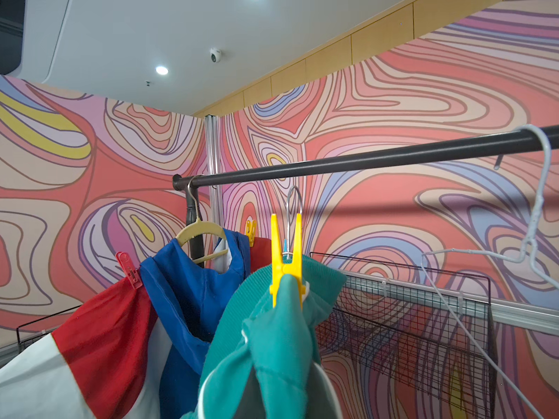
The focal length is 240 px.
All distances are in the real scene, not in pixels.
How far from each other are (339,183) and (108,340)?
0.543 m

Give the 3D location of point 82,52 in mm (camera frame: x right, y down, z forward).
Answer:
(-1709, -1272, 2048)

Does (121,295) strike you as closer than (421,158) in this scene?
No

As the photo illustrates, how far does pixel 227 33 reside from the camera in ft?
6.303

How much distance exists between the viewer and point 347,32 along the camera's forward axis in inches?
77.53

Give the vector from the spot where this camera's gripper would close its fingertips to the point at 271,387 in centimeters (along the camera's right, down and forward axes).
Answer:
(-0.3, -0.5, -3.1)

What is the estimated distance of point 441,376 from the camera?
19.66 inches

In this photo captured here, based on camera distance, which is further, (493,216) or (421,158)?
(493,216)

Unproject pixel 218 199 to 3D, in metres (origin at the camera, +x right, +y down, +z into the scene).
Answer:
(-0.236, -0.037, 0.907)

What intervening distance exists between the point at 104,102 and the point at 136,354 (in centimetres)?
62.7

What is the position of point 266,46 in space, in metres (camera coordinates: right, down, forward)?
(-0.117, -1.351, 2.092)

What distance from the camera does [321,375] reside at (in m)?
0.069

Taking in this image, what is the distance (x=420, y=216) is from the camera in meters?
0.499

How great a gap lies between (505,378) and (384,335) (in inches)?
8.40

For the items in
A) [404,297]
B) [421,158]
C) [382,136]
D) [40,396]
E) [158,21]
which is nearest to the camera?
[421,158]

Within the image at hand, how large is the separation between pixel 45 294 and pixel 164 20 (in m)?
1.958

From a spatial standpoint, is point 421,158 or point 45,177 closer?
point 421,158

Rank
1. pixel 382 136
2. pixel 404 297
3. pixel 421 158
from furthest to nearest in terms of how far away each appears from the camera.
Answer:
pixel 382 136
pixel 404 297
pixel 421 158

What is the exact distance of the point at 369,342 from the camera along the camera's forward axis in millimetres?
593

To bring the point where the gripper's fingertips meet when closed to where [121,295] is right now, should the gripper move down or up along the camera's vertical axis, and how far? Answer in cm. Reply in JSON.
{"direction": "down", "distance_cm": 6.5}

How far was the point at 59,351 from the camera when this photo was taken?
0.292m

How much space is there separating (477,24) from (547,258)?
395 mm

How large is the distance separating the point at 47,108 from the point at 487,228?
97.9 centimetres

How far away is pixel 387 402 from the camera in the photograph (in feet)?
1.886

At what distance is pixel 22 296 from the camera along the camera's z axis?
21.02 inches

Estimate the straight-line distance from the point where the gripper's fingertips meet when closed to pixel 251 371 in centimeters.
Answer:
2.8

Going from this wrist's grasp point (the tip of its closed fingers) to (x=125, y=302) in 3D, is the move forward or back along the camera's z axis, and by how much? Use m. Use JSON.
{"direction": "forward", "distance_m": 0.246}
